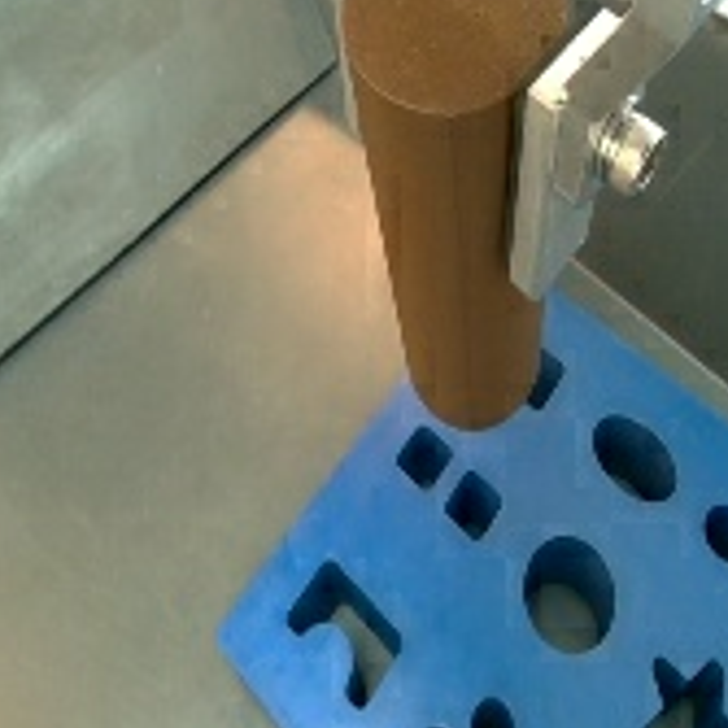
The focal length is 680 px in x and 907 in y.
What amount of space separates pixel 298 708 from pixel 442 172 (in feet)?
0.81

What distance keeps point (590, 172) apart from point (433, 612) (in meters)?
0.24

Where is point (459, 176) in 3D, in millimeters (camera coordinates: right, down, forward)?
(17, -25, 118)

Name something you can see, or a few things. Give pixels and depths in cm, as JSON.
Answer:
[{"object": "peg", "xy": [446, 193], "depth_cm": 12.2}]

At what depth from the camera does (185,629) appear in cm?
39.0

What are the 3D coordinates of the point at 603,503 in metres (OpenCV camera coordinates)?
(0.121, 0.053, 0.337)

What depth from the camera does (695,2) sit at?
0.09 m

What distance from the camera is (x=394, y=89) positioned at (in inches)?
4.39

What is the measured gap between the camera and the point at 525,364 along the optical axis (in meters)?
0.17

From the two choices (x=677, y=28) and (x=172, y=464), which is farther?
(x=172, y=464)

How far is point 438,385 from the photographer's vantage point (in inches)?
6.91

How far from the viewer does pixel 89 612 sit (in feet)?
1.32

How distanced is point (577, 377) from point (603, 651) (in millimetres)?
112

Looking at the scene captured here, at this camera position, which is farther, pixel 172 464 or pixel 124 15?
pixel 124 15

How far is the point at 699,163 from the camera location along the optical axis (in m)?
0.35

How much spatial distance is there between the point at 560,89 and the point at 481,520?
292 millimetres

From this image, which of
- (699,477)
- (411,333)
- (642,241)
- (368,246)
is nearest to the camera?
(411,333)

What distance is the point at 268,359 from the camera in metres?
0.46
